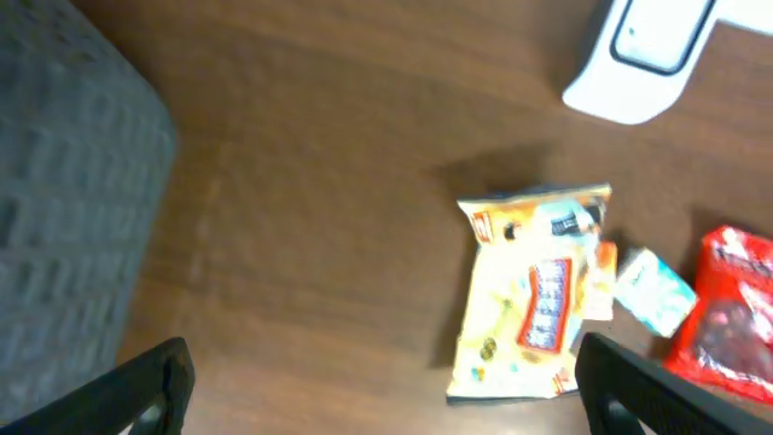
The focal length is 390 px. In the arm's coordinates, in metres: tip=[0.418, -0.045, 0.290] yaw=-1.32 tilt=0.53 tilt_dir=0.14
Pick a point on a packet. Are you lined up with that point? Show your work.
Packet: pixel (538, 227)
Spot straight below the gripper: (368, 273)
Gap right in the picture ≈ 0.147 m
Gap up in the picture ≈ 0.044 m
Picture right, in the arm's axes = (cos(yaw), sin(yaw)) = (cos(-1.32), sin(-1.32)) = (0.248, -0.969)
Picture up, in the arm's axes = (-sin(yaw), cos(yaw)) = (0.969, 0.248)
Move = gap right · picture right + gap up · picture up = 0.147 · (0.248, -0.969) + 0.044 · (0.969, 0.248) = (0.079, -0.132) m
Goal = tip + move = (0.418, -0.045) + (0.079, -0.132) = (0.497, -0.177) m
Length of the move = √(0.079² + (-0.132)²) = 0.154 m
Lined up (within 0.02 m)? 0.154 ≥ 0.02, so no
